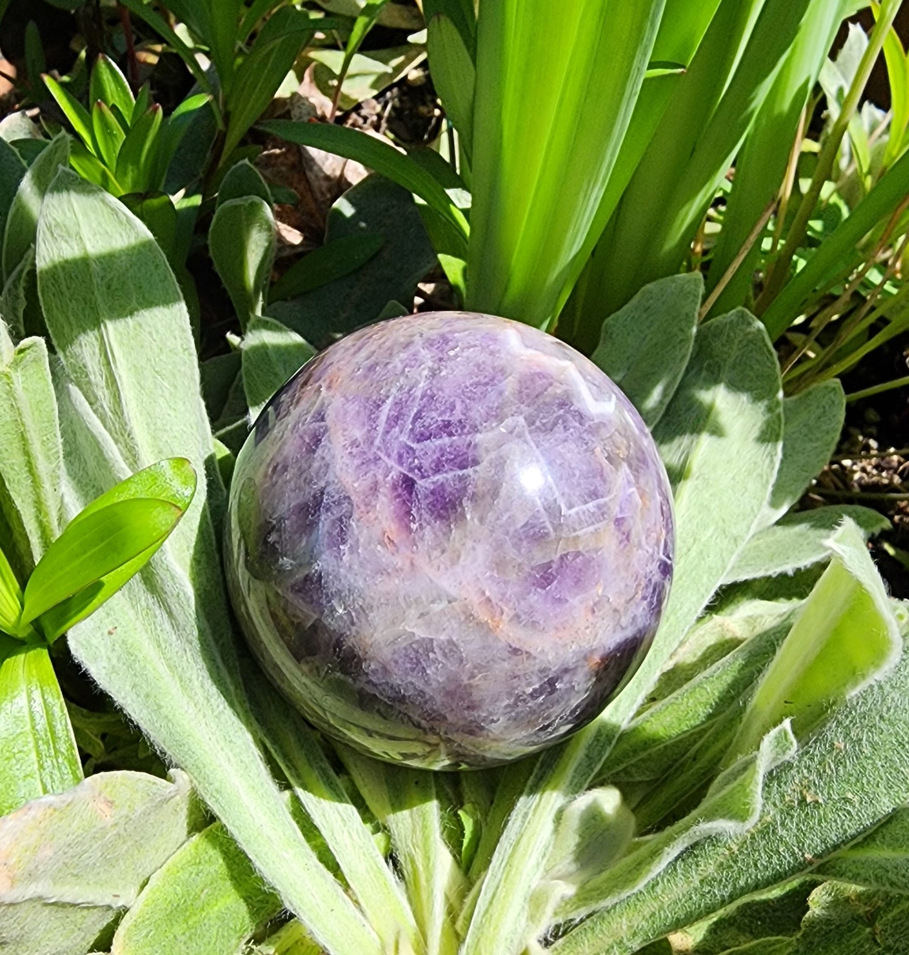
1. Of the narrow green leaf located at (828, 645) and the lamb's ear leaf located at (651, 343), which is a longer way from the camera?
The lamb's ear leaf.
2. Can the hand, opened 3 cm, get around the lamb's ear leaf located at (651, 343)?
Yes.
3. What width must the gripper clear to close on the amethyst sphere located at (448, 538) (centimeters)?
6.3 cm.
